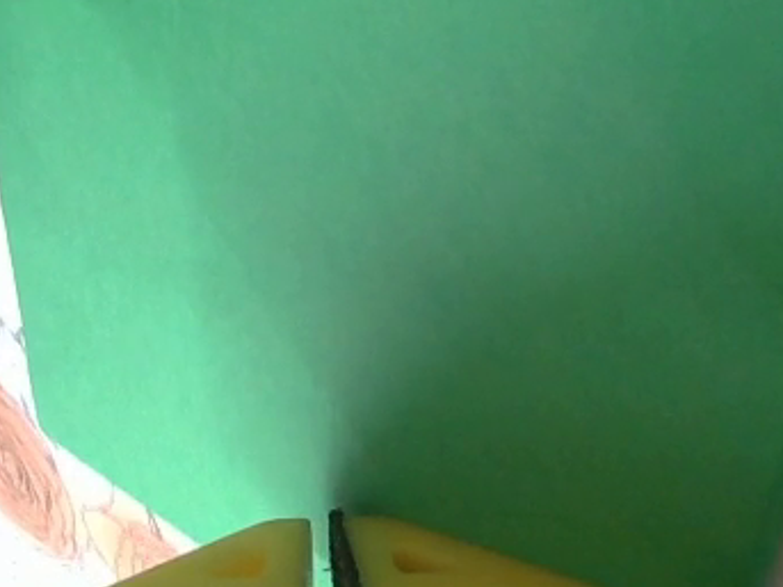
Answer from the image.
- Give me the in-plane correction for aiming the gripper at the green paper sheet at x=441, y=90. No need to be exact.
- About 1 centimetre to the right and 5 centimetres up.
